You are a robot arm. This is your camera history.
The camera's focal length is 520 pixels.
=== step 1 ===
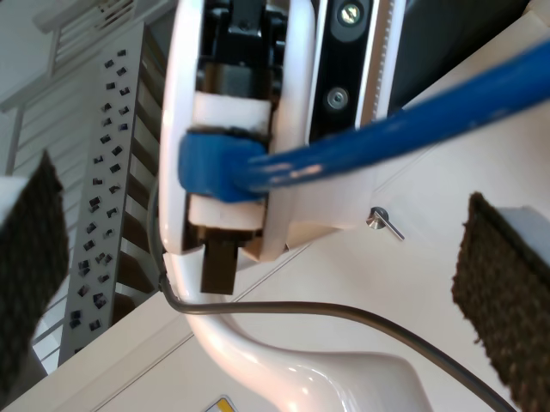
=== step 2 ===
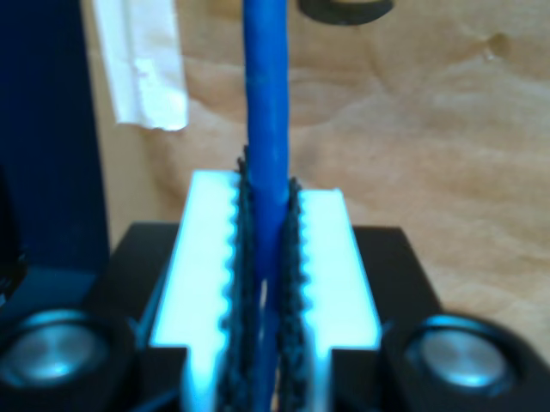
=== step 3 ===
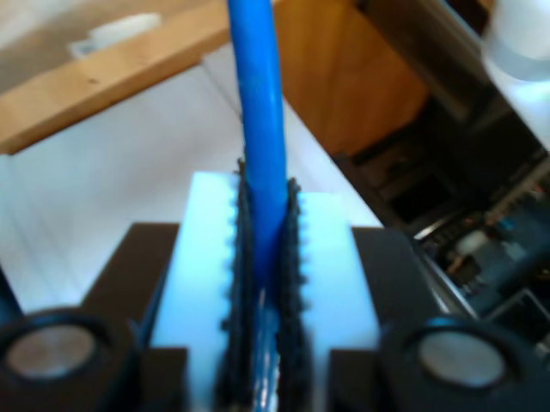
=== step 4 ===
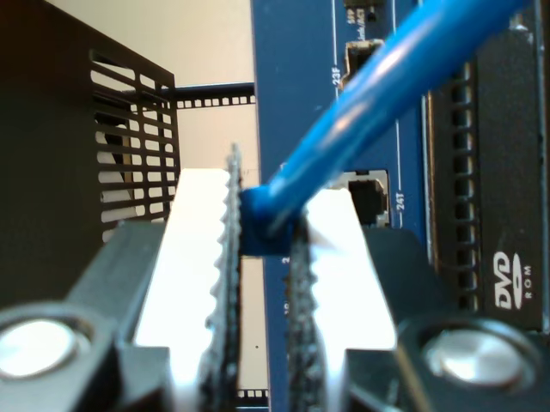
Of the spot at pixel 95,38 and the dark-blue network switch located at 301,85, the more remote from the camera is the spot at pixel 95,38.
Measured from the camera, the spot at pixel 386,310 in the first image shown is 5.2 feet away.
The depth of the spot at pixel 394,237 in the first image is 5.3 feet.
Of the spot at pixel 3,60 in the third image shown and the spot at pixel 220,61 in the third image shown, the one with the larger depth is the spot at pixel 220,61 in the third image shown.
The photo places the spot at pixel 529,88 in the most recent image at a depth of 0.4 feet.
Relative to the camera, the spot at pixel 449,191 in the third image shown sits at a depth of 12.7 feet.
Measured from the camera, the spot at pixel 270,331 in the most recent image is 0.5 feet away.
